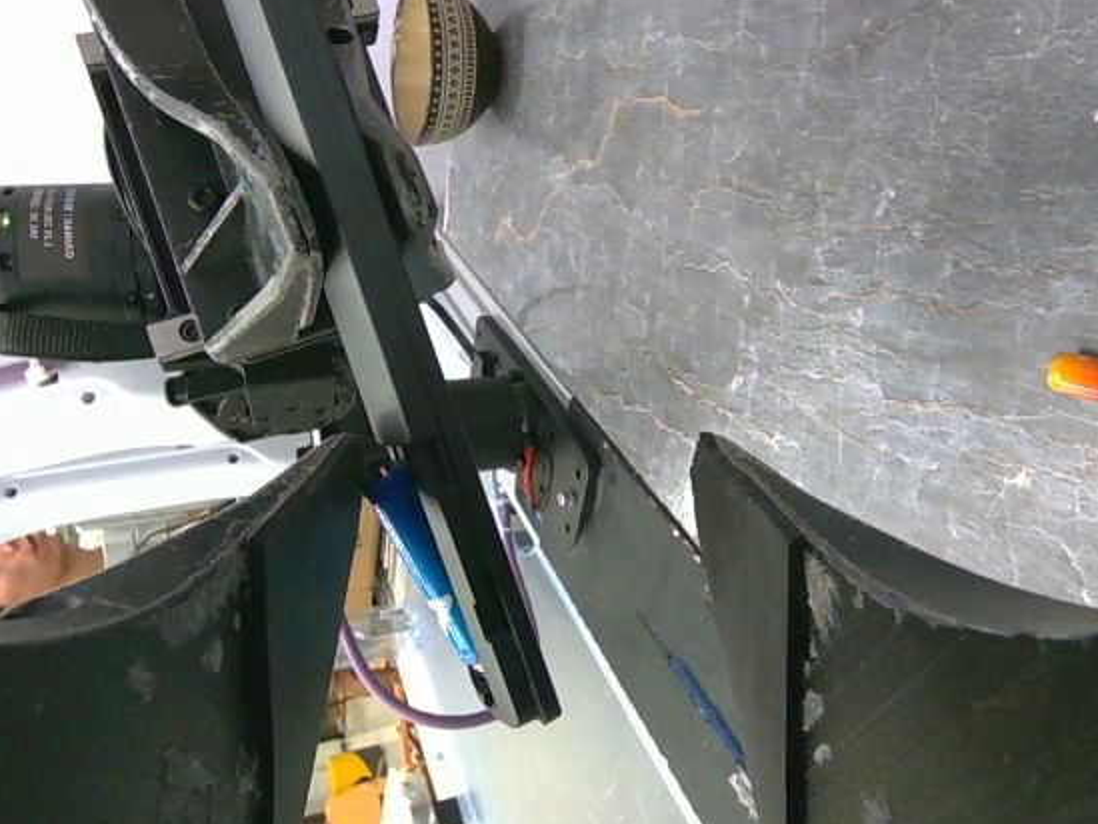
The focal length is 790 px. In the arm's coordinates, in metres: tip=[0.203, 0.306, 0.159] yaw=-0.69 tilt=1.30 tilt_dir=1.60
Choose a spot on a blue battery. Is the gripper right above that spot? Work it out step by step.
Blue battery: at (395, 497)
Going straight down, the gripper lands at: (524, 448)
Gap right in the image: about -0.004 m
Gap up in the image: about -0.007 m
Image right, in the arm's axes = (cos(yaw), sin(yaw)) = (cos(-0.69), sin(-0.69)) = (0.771, -0.637)
Image up, in the arm's axes = (-sin(yaw), cos(yaw)) = (0.637, 0.771)
Move = gap right * image right + gap up * image up = -0.004 * (0.771, -0.637) + (-0.007) * (0.637, 0.771) = (-0.008, -0.003) m
Target = tip + move = (0.203, 0.306) + (-0.008, -0.003) = (0.195, 0.303) m
Distance to move = sqrt((-0.008)^2 + (-0.003)^2) = 0.009 m
Lined up (within 0.02 m)? 0.009 < 0.02, so yes
